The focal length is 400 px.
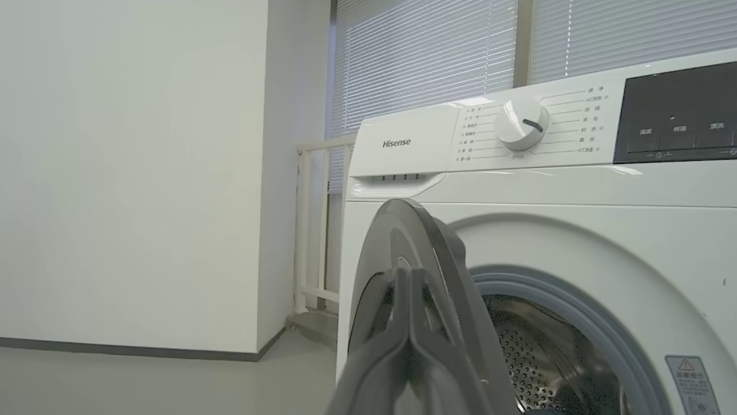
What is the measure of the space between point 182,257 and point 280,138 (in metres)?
0.67

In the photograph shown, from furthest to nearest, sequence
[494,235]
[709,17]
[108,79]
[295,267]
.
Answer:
[295,267] > [108,79] > [709,17] > [494,235]

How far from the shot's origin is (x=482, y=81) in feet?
4.51

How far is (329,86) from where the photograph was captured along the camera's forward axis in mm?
2038

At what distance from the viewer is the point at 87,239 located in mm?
1749

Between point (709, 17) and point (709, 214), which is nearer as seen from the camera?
point (709, 214)

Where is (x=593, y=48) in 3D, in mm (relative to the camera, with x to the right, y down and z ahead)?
(656, -463, 1116)

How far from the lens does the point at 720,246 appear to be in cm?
28.0

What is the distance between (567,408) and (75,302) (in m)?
1.93

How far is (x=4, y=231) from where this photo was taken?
5.610 feet

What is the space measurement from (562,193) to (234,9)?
173.1 cm

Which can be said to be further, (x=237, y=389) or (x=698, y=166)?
(x=237, y=389)

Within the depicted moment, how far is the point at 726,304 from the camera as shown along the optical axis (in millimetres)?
274

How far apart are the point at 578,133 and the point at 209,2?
177.1cm

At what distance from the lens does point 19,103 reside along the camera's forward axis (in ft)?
5.63

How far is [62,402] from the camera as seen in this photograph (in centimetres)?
130.5

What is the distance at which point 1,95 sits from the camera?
1706 mm

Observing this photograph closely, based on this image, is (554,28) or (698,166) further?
(554,28)

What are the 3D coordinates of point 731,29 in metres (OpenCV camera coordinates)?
(0.871, -0.428, 0.875)

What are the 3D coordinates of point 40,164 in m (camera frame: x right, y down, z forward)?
(-1.374, -0.180, 1.736)

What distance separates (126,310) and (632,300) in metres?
1.94

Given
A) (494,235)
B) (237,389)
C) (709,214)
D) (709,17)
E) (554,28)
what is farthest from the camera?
(237,389)

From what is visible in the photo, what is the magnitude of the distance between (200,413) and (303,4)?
1.83 m
